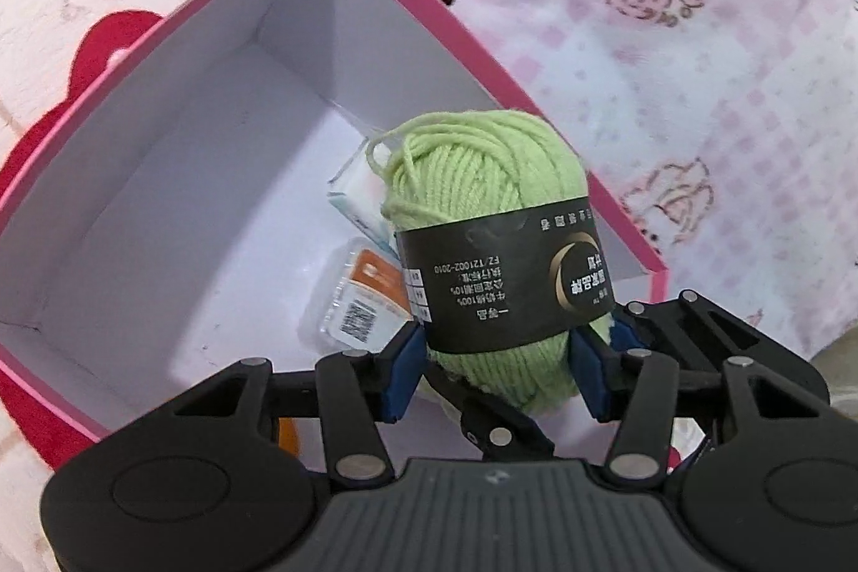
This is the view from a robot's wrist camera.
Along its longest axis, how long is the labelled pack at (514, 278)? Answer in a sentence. Judging from the image, the labelled pack at (514, 278) is about 6.9 centimetres long.
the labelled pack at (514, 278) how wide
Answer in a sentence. To grasp the labelled pack at (514, 278), the gripper must open about 4.2 centimetres.
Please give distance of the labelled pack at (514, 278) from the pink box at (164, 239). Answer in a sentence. The direct distance between the labelled pack at (514, 278) and the pink box at (164, 239) works out to 16.3 centimetres.
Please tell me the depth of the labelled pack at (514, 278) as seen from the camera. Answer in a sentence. The labelled pack at (514, 278) appears at a camera distance of 14.3 centimetres.
